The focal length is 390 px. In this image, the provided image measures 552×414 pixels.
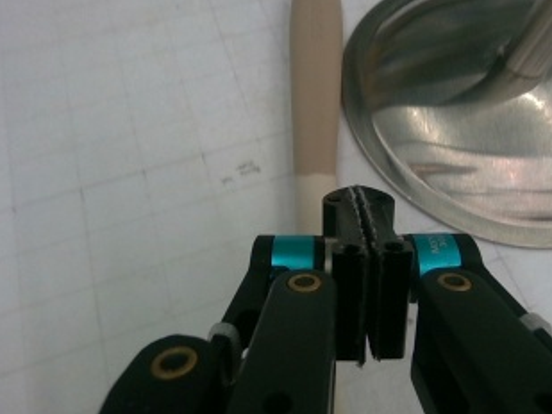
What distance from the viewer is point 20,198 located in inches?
6.20

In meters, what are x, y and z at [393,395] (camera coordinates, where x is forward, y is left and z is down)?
(0.119, -0.037, 0.060)

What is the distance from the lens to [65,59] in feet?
0.602

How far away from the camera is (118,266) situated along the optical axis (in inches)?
5.67

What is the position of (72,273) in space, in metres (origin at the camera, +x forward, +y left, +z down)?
(0.144, 0.072, 0.024)

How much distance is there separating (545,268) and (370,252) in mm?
99

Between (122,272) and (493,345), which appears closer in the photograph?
(493,345)

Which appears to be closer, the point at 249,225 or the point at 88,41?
the point at 249,225

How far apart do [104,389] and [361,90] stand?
145mm

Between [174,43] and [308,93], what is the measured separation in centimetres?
7.6

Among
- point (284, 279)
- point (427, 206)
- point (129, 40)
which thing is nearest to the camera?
point (284, 279)

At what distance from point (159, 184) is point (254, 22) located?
0.092 meters

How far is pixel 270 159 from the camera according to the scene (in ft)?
0.508

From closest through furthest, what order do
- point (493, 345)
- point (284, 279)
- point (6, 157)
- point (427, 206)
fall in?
1. point (493, 345)
2. point (284, 279)
3. point (427, 206)
4. point (6, 157)

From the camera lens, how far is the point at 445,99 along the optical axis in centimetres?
15.4

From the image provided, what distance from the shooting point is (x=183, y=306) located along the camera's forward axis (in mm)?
135

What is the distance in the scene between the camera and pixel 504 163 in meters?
0.140

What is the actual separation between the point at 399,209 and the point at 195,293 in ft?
0.264

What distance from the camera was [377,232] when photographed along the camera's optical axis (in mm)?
81

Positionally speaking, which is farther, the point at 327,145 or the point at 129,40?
the point at 129,40

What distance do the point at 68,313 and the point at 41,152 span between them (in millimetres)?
68

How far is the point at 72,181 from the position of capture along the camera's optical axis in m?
0.159

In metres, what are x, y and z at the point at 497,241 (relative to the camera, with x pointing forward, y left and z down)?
(0.138, -0.083, 0.013)
